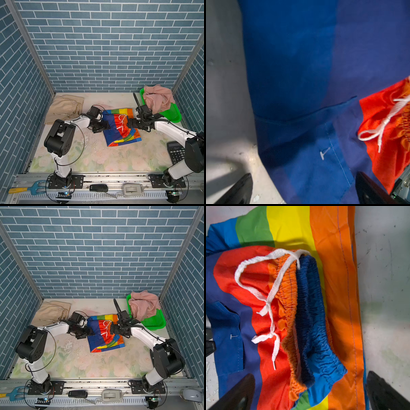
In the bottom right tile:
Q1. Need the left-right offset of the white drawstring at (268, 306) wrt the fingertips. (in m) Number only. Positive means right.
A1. -0.050

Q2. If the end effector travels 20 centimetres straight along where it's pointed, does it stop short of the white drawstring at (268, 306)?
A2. No.

